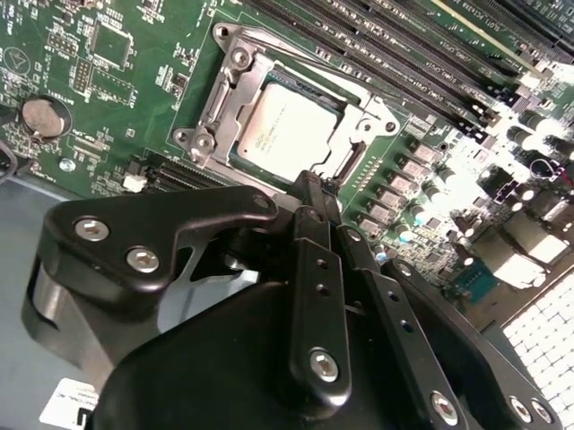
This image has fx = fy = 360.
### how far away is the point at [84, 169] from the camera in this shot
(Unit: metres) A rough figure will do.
Approx. 0.20 metres

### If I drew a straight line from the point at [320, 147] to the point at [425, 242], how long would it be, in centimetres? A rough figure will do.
Approx. 9 centimetres

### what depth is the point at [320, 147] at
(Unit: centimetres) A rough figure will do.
Approx. 18 centimetres

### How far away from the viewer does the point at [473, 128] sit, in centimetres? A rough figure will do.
Approx. 17 centimetres

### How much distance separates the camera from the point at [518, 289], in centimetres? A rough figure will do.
Approx. 21 centimetres

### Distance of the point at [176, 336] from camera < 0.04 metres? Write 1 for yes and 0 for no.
0

